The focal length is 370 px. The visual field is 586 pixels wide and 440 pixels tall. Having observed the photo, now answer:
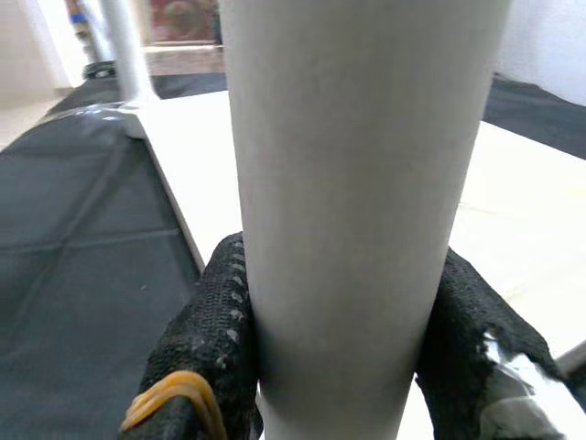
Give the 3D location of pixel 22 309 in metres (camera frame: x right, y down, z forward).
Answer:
(-0.163, 0.056, 0.221)

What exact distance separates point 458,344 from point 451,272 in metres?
0.01

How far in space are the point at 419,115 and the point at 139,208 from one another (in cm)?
29.6

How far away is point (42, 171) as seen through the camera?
37.4 cm

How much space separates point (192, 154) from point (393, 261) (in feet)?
0.97

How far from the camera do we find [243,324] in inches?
2.46

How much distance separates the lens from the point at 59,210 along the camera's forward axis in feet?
1.02

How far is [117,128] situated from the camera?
1.502 feet

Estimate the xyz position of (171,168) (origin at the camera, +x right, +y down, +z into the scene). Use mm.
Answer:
(-103, -40, 312)

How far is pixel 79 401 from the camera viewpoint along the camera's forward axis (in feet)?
0.56

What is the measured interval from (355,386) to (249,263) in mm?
29

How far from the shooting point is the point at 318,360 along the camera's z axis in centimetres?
6.3

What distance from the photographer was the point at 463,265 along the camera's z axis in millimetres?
70

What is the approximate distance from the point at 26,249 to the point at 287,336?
0.936 ft

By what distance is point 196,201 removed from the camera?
0.896ft

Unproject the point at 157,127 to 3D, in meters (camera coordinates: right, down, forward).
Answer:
(-0.139, -0.090, 0.377)

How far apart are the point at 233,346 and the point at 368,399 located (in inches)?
1.12

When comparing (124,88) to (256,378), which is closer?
(256,378)

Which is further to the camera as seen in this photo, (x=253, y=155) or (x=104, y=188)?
(x=104, y=188)

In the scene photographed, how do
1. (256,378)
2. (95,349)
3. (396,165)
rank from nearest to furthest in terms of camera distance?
(396,165) → (256,378) → (95,349)

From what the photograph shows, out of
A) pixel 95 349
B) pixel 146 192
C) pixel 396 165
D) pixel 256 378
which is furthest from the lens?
pixel 146 192

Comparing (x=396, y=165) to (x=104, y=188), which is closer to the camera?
(x=396, y=165)

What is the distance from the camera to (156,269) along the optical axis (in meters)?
0.24
